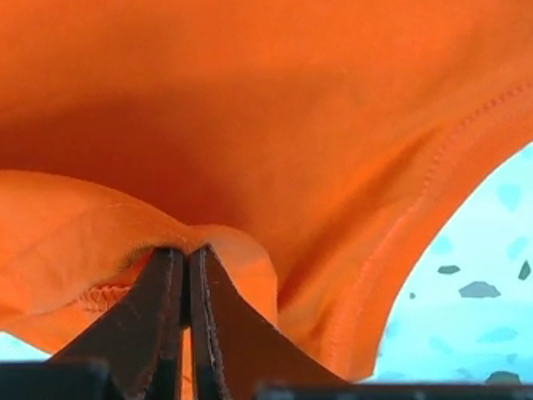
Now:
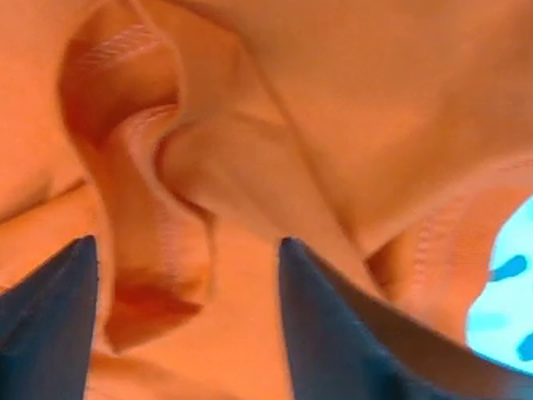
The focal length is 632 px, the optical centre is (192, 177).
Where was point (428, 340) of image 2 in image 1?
on the gripper
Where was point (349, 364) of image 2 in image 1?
on the gripper
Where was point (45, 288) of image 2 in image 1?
on the gripper
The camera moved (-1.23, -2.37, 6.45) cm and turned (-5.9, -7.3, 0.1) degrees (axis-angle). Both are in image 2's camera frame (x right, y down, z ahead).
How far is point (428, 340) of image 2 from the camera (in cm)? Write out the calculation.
In image 1: it moves with the camera, so can't triangulate
Estimated depth ≈ 8.7 cm
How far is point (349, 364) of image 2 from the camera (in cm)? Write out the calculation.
In image 1: it moves with the camera, so can't triangulate
Estimated depth ≈ 8.4 cm
